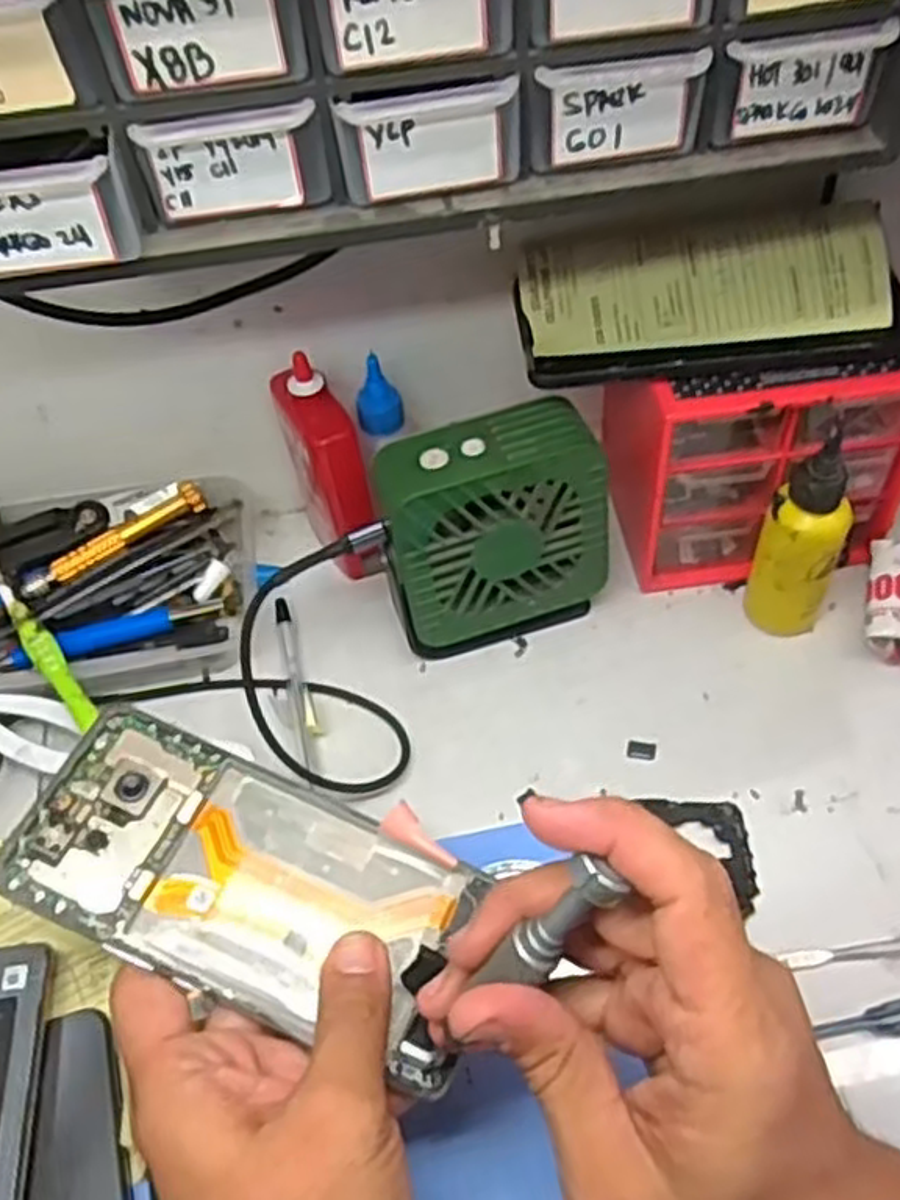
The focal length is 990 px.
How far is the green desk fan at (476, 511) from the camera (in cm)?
45.6
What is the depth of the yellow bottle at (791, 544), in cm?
44.9
